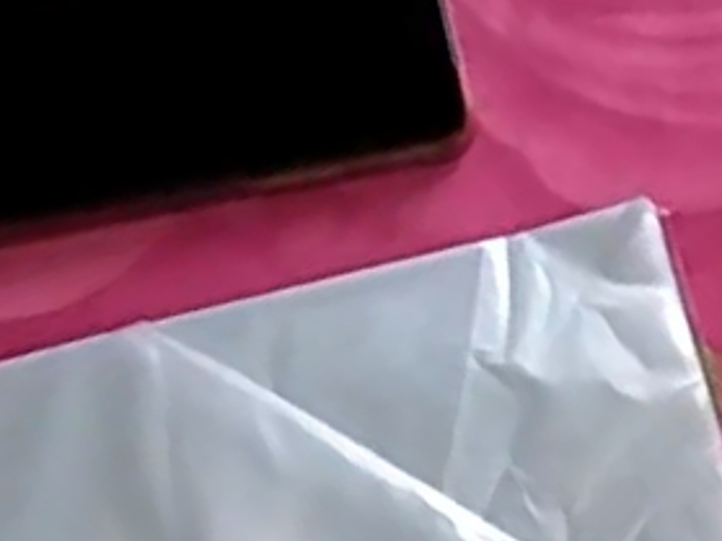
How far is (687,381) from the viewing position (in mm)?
406

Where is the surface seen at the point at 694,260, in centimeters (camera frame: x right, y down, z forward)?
(8.7, -0.3, 42.7)

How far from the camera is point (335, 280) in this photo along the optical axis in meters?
0.423

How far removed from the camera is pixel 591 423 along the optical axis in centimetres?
40.4

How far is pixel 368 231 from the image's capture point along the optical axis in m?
0.431

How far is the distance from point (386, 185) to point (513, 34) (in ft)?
0.198

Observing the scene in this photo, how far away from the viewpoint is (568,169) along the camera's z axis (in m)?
0.439

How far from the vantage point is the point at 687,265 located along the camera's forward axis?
1.399 feet

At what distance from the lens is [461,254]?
1.390ft

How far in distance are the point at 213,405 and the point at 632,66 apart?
0.151 meters

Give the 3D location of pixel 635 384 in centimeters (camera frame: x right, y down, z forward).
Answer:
(6.9, 2.8, 40.9)

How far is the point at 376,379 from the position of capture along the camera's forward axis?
16.22 inches

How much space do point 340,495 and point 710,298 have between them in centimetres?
11.0

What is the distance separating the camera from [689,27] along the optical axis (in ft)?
1.500

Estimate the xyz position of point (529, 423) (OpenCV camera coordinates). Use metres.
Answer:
(0.042, 0.038, 0.406)
